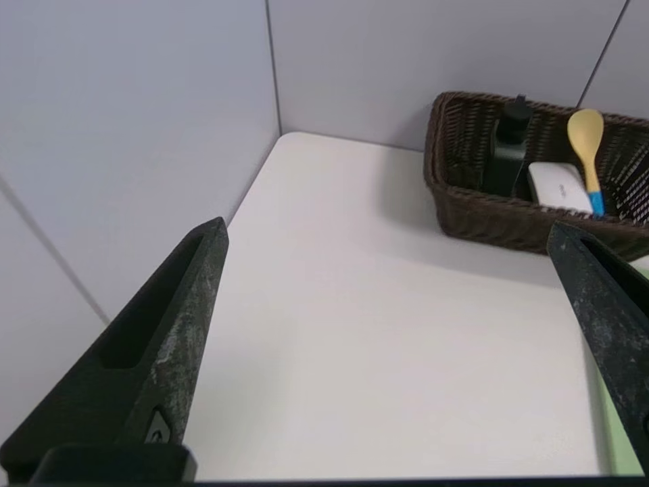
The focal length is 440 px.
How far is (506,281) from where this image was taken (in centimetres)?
47.9

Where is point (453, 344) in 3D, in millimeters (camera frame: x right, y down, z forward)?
(132, 102, 432)

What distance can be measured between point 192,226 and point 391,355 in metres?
0.243

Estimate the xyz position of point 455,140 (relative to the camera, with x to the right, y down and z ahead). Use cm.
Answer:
(17.7, -13.9, 57.4)

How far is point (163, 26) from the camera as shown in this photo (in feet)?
1.174

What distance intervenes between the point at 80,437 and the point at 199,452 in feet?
1.156

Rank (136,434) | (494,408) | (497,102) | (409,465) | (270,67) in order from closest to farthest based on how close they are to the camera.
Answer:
(136,434)
(409,465)
(494,408)
(497,102)
(270,67)

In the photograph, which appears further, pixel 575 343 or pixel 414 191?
pixel 414 191

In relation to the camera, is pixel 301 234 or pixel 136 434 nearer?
pixel 136 434

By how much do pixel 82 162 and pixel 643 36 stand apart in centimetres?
55.7

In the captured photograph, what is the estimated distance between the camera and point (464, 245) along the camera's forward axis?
1.693 feet

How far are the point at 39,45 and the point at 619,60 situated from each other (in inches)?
21.66

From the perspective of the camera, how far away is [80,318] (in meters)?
0.331

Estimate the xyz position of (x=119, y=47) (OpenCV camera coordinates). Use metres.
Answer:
(-0.143, -0.137, 0.315)

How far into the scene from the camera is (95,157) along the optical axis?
0.314m

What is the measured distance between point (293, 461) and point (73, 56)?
33.7cm

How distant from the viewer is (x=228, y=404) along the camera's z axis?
40.3cm

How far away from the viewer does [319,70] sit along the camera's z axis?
59.2 centimetres

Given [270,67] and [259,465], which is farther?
[270,67]

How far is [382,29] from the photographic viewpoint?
527 mm

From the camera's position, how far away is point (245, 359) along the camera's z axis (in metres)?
0.431

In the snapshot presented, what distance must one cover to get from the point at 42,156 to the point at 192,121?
0.173m

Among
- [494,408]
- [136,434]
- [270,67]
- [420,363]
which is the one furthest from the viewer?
[270,67]
